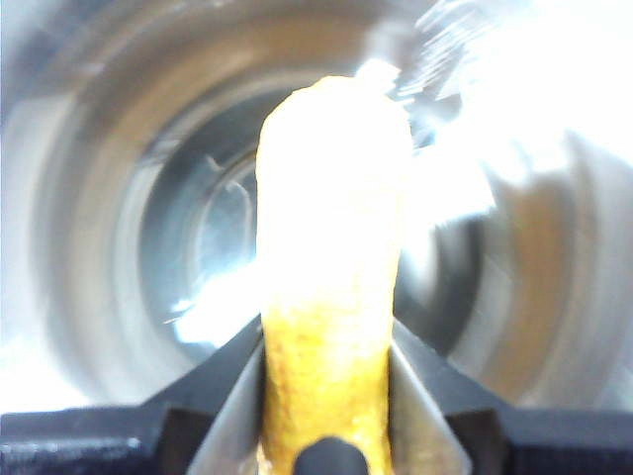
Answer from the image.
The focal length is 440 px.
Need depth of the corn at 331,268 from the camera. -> The depth of the corn at 331,268 is 4 inches.
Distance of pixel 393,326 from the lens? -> Looking through the camera, pixel 393,326 is about 5 inches away.
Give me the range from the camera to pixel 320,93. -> From the viewpoint of this photo, pixel 320,93 is 4 inches away.
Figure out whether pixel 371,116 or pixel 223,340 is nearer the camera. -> Comparing pixel 223,340 with pixel 371,116, the nearer to the camera is pixel 371,116.
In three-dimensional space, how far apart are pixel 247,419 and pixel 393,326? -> The real-world distance between pixel 247,419 and pixel 393,326 is approximately 2 inches.
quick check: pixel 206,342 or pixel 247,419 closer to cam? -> Of pixel 206,342 and pixel 247,419, the lower depth value goes to pixel 247,419.
